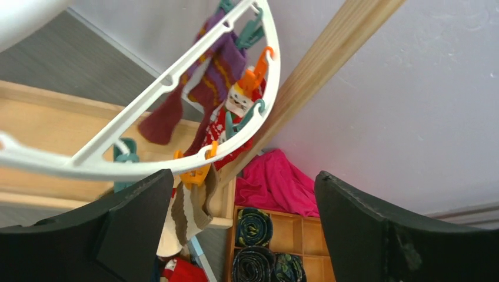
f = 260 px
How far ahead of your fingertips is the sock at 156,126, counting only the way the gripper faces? around 26.3 cm
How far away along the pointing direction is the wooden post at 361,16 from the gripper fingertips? around 13.3 cm
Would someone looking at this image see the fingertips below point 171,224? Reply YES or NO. NO
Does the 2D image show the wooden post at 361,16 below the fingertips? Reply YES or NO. NO
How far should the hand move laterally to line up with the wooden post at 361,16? right: 9.8 cm
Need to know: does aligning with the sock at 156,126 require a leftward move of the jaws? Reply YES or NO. YES
